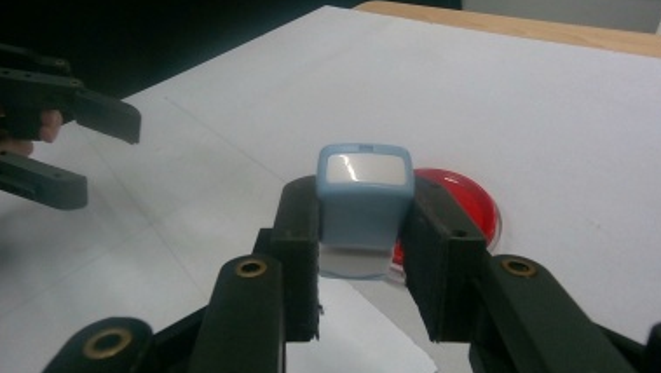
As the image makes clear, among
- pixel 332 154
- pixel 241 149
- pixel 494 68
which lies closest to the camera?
pixel 332 154

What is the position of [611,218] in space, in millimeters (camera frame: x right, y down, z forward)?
(155, 18, 210)

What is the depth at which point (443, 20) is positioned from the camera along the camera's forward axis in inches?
19.78

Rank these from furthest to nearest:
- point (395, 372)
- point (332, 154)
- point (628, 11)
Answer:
point (628, 11) → point (395, 372) → point (332, 154)

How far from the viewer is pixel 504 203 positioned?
23.1 centimetres

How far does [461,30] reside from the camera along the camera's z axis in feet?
1.412

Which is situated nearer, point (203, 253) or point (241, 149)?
point (203, 253)

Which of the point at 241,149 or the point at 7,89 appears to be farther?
the point at 241,149

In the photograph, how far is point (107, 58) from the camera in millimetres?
593

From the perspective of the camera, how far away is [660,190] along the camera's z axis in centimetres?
21.8

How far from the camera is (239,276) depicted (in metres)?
0.066

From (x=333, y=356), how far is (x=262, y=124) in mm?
231

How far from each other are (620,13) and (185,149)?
1597 millimetres

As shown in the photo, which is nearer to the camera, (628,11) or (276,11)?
(276,11)

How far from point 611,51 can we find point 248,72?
1.198 feet

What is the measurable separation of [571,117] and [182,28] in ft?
2.075

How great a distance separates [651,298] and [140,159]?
1.218 ft

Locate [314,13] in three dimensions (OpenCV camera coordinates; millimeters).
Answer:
(-24, -258, 562)

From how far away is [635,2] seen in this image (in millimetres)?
1269

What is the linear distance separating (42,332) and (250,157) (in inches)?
7.01

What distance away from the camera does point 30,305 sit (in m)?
0.236

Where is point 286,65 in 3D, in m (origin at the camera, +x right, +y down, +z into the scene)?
(-0.051, -0.142, 0.444)

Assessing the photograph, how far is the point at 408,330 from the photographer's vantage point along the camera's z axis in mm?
183
